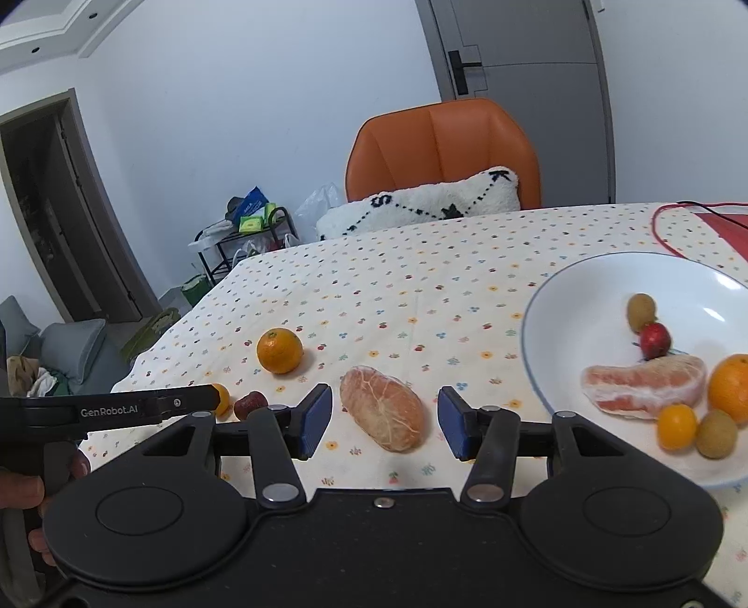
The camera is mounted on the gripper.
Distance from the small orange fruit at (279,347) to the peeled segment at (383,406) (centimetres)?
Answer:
11.0 cm
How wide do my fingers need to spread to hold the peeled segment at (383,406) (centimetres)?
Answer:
3.8 cm
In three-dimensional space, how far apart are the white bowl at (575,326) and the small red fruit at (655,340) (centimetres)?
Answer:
6.2 cm
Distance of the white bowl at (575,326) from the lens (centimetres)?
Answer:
22.1 cm
